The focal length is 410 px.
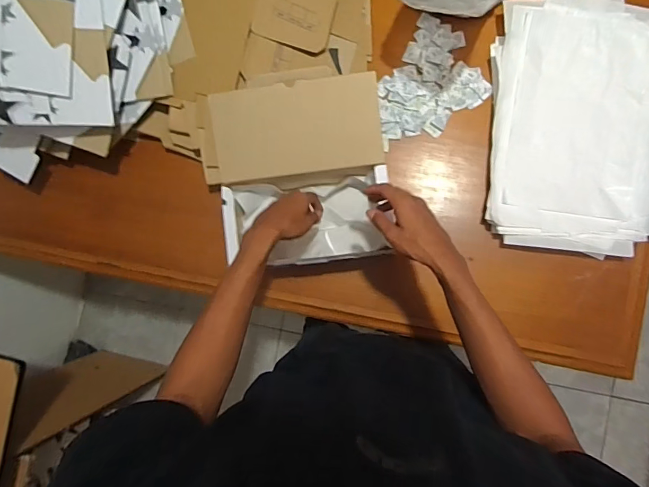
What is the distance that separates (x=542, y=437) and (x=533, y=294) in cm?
33.6

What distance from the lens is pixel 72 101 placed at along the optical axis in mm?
676

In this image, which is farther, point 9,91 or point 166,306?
point 166,306

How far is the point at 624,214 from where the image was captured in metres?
0.672

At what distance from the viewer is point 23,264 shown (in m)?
1.414

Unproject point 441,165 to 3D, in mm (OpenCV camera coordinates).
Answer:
(218, -145, 744)

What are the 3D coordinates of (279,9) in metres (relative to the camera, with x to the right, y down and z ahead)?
(-0.077, -0.411, 0.723)

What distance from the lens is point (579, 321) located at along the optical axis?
27.08 inches

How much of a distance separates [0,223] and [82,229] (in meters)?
0.284

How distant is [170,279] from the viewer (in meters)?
0.823

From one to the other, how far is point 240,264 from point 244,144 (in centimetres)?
24.6

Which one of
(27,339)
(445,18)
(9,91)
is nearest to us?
(9,91)

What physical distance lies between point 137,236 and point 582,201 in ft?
2.795

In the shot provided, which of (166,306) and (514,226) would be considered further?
(166,306)

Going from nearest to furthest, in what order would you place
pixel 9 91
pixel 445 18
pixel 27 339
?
pixel 9 91 < pixel 445 18 < pixel 27 339

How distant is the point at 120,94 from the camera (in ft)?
2.366

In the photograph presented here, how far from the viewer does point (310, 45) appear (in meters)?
0.740

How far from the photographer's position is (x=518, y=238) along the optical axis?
2.271 ft

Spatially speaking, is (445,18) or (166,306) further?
(166,306)

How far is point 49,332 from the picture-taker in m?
1.535

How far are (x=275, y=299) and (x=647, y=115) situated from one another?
0.728 metres

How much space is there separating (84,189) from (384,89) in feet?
2.022

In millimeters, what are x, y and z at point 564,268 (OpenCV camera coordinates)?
(427, 45, 697)
